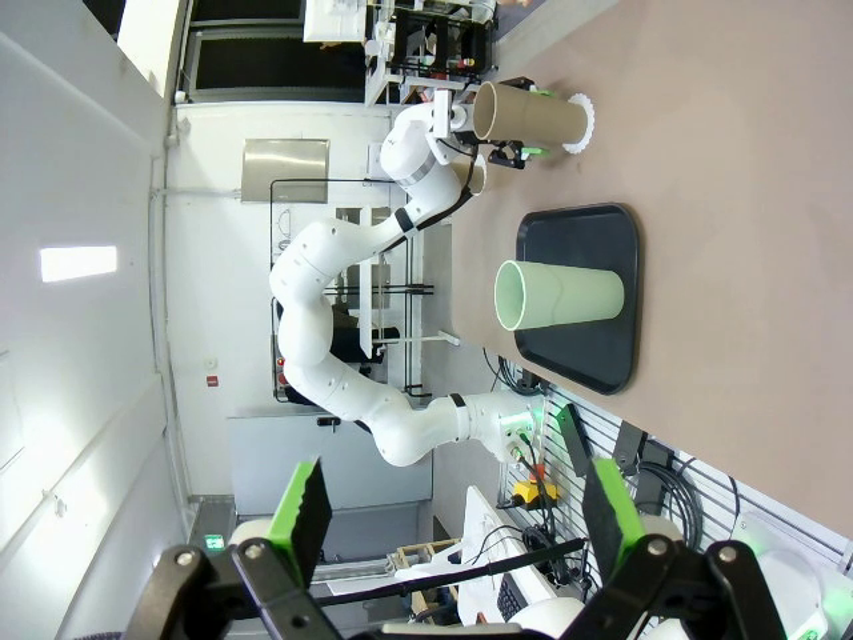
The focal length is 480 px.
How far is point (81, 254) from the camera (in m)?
2.489
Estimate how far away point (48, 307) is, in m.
2.088
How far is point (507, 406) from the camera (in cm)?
113.1
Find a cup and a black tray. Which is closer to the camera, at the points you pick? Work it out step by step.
Cup: pixel (537, 294), depth ≈ 55.0 cm
Black tray: pixel (593, 236), depth ≈ 66.0 cm
Comparison: 55.0 < 66.0
Closer to the camera: cup
